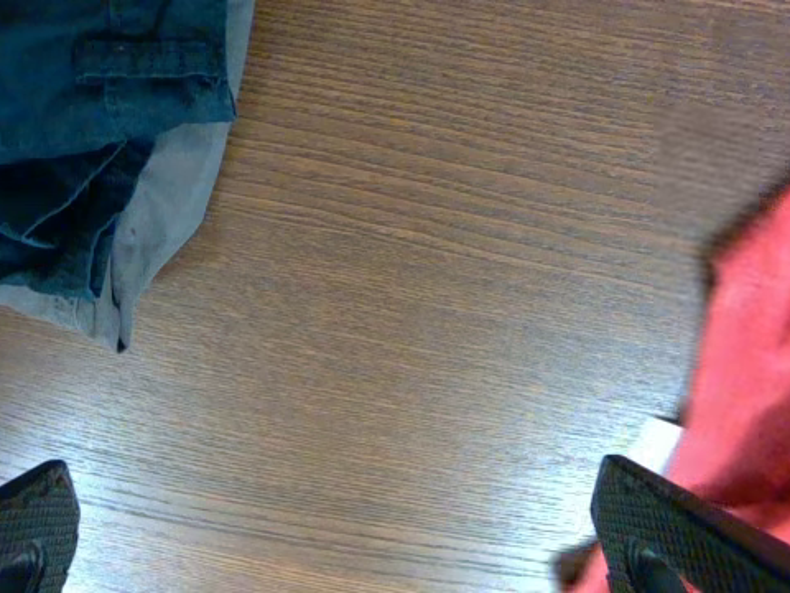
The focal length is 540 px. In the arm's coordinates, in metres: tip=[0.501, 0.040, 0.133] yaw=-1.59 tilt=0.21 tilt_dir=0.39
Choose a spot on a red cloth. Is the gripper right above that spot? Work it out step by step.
Red cloth: at (767, 460)
Going straight down, the gripper lands at: (365, 292)
Offset right in the image ≈ 0.177 m
Offset up in the image ≈ -0.071 m
Image right, in the arm's axes = (cos(yaw), sin(yaw)) = (cos(-1.59), sin(-1.59)) = (-0.019, -1.000)
Image up, in the arm's axes = (-sin(yaw), cos(yaw)) = (1.000, -0.019)
Move = offset right · image right + offset up · image up = 0.177 · (-0.019, -1.000) + (-0.071) · (1.000, -0.019) = (-0.074, -0.176) m
Target = tip + move = (0.501, 0.040) + (-0.074, -0.176) = (0.427, -0.136) m
Distance to move = √((-0.074)² + (-0.176)²) = 0.191 m
Lined up (within 0.02 m)? 0.191 ≥ 0.02, so no
